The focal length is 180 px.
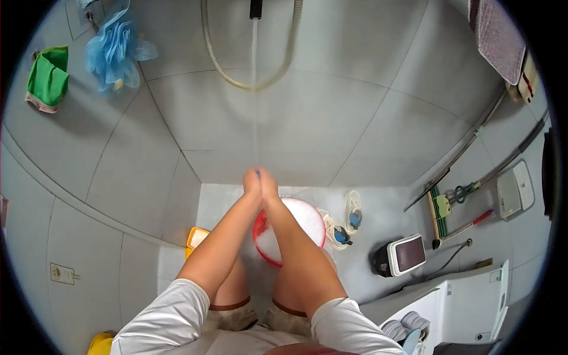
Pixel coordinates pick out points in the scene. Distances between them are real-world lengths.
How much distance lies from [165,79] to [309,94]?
0.46 metres

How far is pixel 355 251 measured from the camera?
90.1 centimetres

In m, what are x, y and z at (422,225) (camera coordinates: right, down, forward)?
(1.006, 0.357, 0.934)

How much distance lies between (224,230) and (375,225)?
3.090ft

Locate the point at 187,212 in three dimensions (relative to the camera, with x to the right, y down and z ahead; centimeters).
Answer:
(-44.9, 19.1, 82.3)

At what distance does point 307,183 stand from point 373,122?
21.43 inches

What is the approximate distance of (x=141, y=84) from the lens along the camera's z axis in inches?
15.96

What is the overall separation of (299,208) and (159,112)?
77.4cm

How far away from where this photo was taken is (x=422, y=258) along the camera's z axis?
630mm

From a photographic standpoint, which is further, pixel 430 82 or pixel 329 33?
pixel 430 82

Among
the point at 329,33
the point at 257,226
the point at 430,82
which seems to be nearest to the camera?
the point at 329,33

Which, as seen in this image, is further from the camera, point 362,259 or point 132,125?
point 362,259

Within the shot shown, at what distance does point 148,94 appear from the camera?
0.46m

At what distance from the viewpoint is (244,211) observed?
0.44 meters

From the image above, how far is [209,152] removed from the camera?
0.81m

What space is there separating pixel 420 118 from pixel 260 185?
686mm

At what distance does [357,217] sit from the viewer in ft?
3.34

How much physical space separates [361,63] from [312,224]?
728 millimetres

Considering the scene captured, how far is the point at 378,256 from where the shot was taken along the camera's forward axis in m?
0.77

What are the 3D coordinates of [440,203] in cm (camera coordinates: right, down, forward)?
(96.5, 17.4, 74.3)

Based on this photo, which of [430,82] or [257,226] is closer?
[430,82]

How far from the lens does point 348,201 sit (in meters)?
1.00

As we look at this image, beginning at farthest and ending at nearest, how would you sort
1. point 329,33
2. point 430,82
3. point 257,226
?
point 257,226 > point 430,82 > point 329,33
